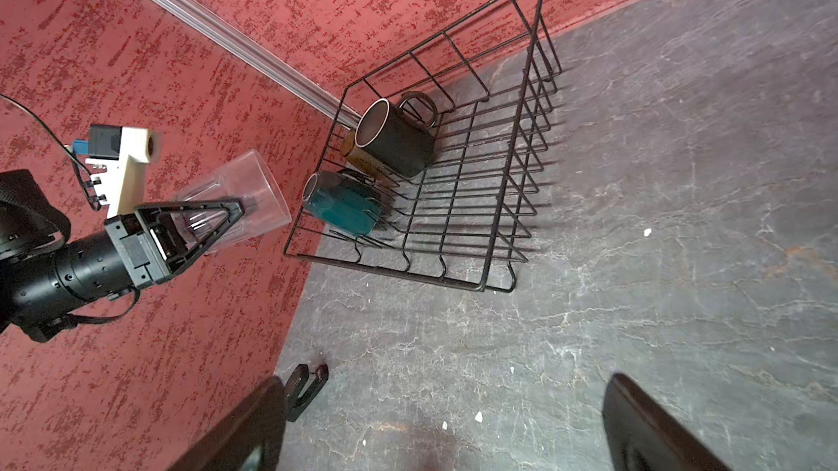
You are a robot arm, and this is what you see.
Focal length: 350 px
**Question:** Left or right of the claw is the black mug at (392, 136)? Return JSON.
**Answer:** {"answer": "left"}

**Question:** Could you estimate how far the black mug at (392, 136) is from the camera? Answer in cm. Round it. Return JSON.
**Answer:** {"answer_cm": 51}

